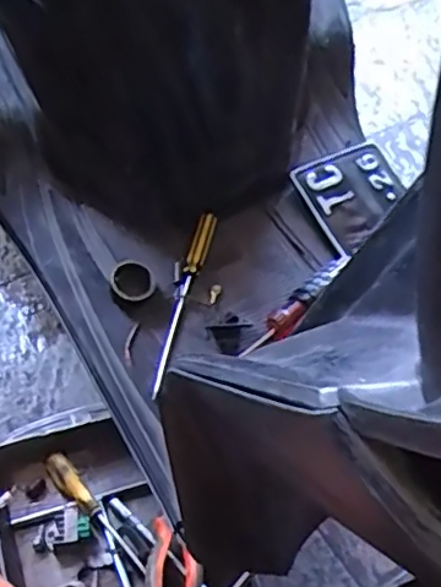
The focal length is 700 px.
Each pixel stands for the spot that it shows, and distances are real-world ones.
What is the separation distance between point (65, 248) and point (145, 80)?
155 mm

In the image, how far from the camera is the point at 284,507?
1.741 ft

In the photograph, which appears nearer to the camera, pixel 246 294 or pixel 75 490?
pixel 246 294

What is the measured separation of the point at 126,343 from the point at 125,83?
210 mm

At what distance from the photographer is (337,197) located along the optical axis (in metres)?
0.70

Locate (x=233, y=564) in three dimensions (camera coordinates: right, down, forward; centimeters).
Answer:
(1.1, 21.6, 54.6)

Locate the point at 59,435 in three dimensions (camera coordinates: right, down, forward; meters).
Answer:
(-0.189, 0.167, 0.803)

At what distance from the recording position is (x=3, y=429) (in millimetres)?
809

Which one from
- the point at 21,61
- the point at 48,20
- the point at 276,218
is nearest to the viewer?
the point at 48,20

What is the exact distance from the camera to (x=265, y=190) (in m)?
0.68

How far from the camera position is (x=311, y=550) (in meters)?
0.77

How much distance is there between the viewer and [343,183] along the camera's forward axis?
704 mm

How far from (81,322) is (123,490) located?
0.27 meters

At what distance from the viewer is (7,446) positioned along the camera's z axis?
77.2cm

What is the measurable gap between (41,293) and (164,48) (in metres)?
0.49

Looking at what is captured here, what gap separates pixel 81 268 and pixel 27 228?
0.06 m

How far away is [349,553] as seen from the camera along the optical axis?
76.8 centimetres

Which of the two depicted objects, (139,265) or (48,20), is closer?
(48,20)

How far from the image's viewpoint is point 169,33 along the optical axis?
54.2 cm

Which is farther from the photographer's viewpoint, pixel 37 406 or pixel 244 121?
pixel 37 406

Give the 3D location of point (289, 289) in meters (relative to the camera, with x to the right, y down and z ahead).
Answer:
(0.060, -0.003, 0.623)

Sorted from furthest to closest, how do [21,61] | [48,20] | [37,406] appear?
1. [37,406]
2. [21,61]
3. [48,20]
